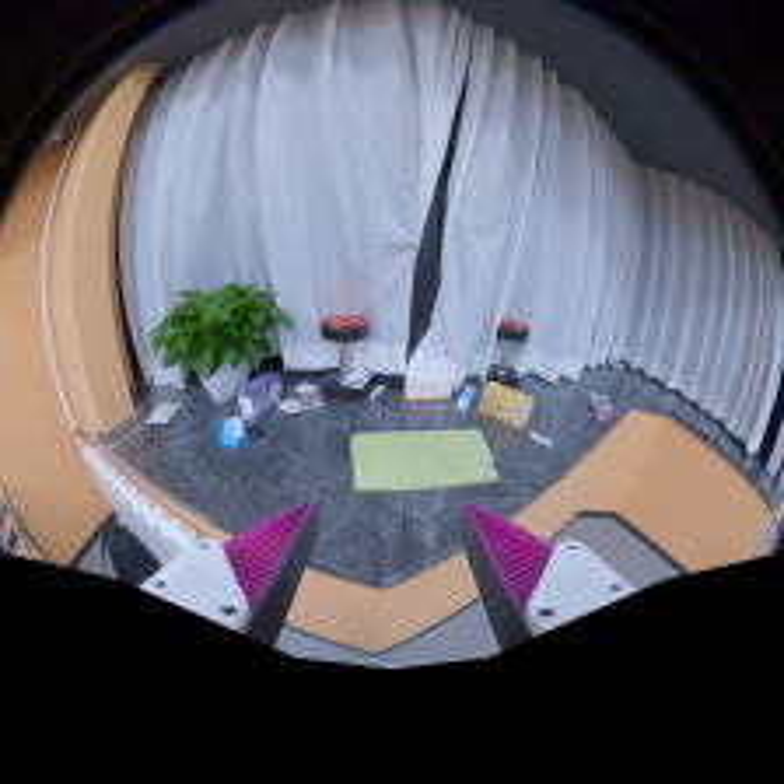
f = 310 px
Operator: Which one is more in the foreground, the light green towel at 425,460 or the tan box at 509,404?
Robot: the light green towel
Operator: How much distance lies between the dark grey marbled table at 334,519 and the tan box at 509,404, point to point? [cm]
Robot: approx. 66.0 cm
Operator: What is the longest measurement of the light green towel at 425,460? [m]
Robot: approx. 0.370 m
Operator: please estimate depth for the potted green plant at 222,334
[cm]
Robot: approx. 78.8 cm
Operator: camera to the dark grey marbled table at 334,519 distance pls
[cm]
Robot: approx. 60.4 cm
